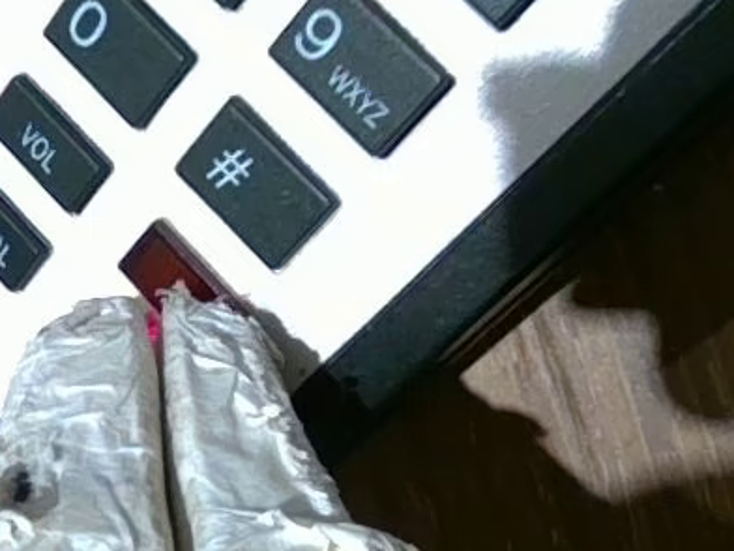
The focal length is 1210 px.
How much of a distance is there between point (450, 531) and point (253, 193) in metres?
0.061

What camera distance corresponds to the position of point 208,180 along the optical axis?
0.123m

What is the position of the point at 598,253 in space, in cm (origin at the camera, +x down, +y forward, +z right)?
(-0.2, 15.4, 2.6)

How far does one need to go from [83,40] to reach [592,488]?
82 mm

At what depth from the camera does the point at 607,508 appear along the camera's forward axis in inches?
6.16

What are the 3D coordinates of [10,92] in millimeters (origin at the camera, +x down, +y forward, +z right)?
(-20, 129, -38)

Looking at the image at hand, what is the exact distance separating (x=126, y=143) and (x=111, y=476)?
42 millimetres

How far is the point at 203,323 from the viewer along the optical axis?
4.76 inches

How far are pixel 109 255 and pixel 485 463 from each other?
5.8 cm

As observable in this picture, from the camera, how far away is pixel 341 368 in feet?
0.406

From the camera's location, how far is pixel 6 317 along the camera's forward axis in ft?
0.450

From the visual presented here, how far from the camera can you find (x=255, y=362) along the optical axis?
0.116 meters

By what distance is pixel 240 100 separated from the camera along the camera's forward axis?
0.398ft

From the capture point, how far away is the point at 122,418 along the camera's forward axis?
4.11 inches

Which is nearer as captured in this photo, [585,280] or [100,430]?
[100,430]

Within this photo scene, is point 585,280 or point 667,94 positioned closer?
point 667,94

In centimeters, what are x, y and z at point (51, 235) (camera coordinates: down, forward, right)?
(-0.5, 13.3, -3.5)

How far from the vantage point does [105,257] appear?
13.1cm

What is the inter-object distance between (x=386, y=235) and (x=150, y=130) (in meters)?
0.027
